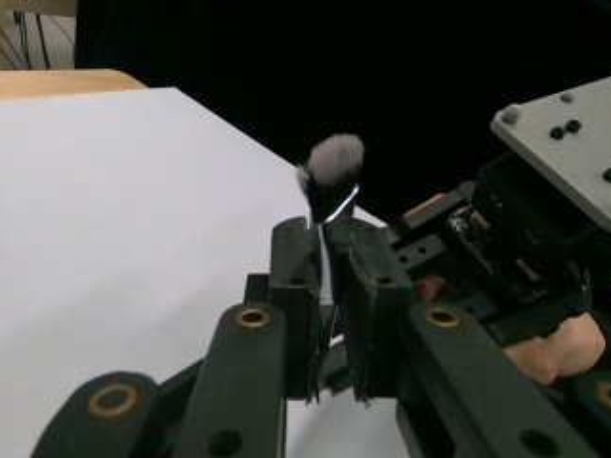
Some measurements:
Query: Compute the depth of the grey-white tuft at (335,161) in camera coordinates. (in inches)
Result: Around 3.3 inches.
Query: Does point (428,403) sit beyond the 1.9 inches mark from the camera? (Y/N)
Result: Y.
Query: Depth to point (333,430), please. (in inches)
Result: Around 10.0 inches.
